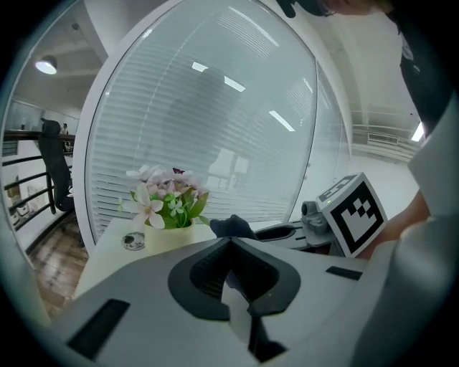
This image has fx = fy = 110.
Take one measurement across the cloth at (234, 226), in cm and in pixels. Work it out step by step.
Actual size ≈ 5.7 cm
Edges: (209, 225), (250, 227)
Apparent size = √((250 − 209)² + (227 − 225)²) = 41 px
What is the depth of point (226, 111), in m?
0.35
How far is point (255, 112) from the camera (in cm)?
40.1
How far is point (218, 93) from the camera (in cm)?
31.4
